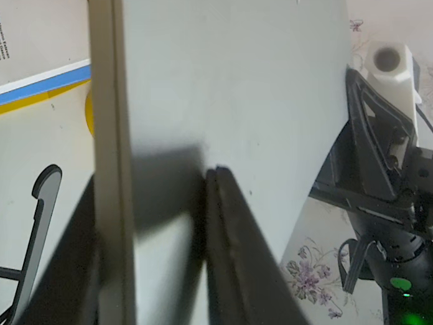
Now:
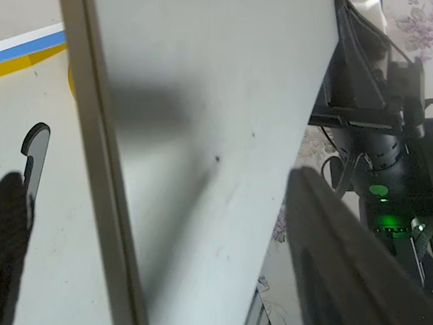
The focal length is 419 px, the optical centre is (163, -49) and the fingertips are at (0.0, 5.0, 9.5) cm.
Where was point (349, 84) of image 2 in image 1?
[358, 167]
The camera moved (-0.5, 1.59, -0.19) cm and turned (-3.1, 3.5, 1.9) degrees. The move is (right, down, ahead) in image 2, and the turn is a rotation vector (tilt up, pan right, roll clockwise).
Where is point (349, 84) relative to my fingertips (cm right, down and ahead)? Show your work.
Same point in image 1: (358, 167)
Lens distortion: small, but non-square pixels can throw off triangulation
Depth by eye ~ 32.0 cm
Right of the camera ~ 14.2 cm
Down from the camera ~ 9.5 cm
From the fingertips = (right, down, depth) - fingertips = (14.2, 9.5, 32.0) - (0.0, 5.0, 9.5) = (14.2, 4.5, 22.5) cm
Between the fingers? no
